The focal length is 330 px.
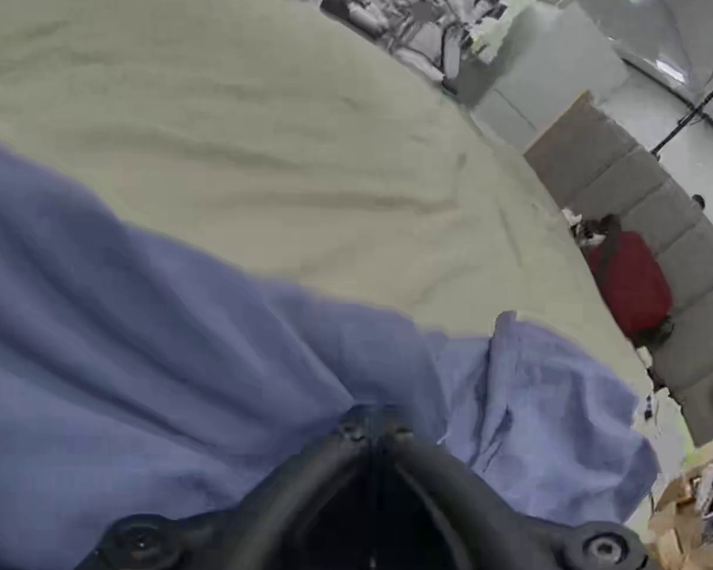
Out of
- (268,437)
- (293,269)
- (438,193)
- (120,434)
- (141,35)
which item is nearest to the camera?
(120,434)

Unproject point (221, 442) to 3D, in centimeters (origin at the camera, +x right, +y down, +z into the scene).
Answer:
(-4.8, 5.6, 10.4)

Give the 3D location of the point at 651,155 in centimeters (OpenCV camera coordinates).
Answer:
(84.3, -36.3, 65.9)

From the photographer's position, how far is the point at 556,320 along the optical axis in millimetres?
359

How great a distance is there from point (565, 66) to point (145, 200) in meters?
3.471

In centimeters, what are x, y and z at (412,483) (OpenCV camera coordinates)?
(1.3, 4.9, 7.2)

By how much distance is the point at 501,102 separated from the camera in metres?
2.628

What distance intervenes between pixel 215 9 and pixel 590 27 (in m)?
3.309

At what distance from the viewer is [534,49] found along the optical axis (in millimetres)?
2175

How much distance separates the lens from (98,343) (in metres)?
0.094

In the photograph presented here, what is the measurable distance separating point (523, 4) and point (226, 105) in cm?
409.3

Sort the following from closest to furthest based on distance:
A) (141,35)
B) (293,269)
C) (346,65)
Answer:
(293,269), (141,35), (346,65)

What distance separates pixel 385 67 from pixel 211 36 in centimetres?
47.3

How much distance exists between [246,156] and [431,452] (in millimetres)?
192

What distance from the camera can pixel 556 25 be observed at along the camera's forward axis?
6.407 feet

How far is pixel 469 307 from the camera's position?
253mm

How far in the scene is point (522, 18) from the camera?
8.011 ft

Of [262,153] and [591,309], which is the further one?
[591,309]

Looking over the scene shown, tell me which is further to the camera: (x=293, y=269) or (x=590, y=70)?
(x=590, y=70)

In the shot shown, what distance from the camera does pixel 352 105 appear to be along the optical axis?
1.165 feet

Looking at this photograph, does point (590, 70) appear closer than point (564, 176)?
No

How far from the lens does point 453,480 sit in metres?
0.068

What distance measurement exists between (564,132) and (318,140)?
1.095m
